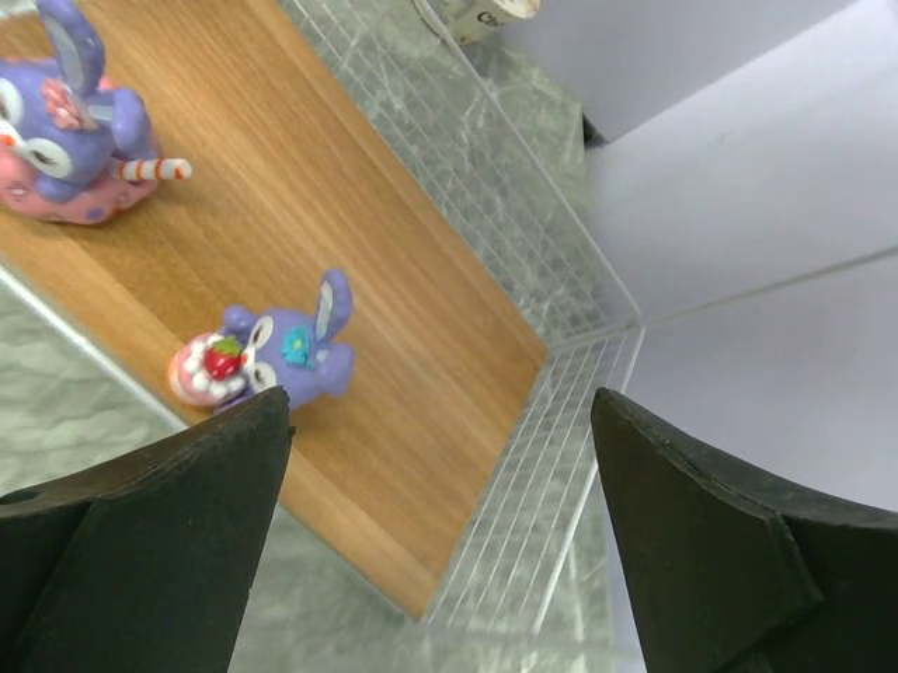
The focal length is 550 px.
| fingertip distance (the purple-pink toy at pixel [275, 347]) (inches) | 2.8 |
